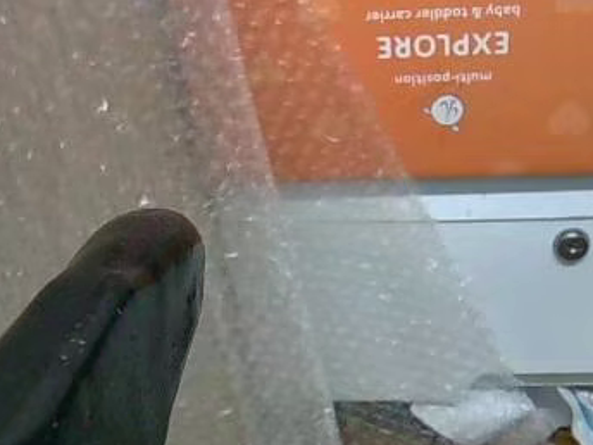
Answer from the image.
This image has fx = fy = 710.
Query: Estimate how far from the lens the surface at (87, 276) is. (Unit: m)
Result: 0.077 meters.
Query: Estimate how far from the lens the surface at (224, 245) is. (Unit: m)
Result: 0.339 meters.
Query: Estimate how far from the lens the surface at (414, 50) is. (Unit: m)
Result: 0.340 meters.
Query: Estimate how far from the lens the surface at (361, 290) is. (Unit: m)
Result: 0.402 meters.
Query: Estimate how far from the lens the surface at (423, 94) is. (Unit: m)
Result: 0.350 meters.
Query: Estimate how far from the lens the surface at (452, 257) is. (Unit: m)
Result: 0.394 meters.
